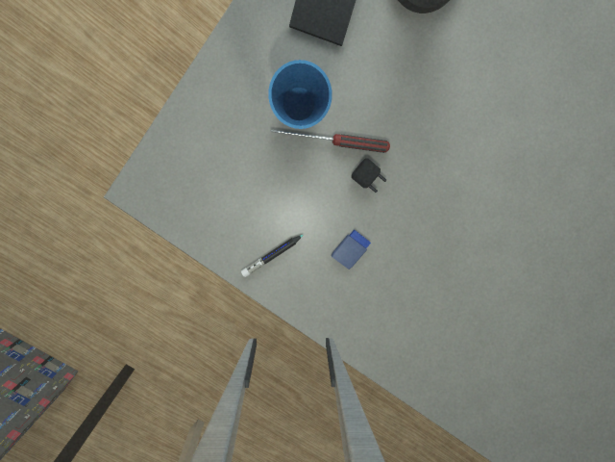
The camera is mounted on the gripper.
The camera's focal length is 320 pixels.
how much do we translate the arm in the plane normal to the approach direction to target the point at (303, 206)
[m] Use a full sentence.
Aligning the claw with the point at (303, 206) in the gripper's own frame takes 0.012 m right and 0.001 m up.
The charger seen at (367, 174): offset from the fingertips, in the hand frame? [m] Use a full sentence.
In the tool frame, the charger seen at (367, 174) is offset from the fingertips by 0.098 m right, 0.048 m up and 0.286 m forward.
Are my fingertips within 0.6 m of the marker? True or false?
True.
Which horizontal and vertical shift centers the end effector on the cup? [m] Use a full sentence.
To aim the arm at the cup, jog it 0.009 m right and 0.148 m up.
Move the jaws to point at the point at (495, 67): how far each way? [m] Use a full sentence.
In the plane perpendicular to the gripper's axis, the tool must move to align with the point at (495, 67) by 0.263 m right and 0.182 m up.
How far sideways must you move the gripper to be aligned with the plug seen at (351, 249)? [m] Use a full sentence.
Centering the tool tip on the plug seen at (351, 249) calls for a sideways translation of 0.082 m right.
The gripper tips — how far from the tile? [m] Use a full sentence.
The separation between the fingertips and the tile measures 0.382 m.
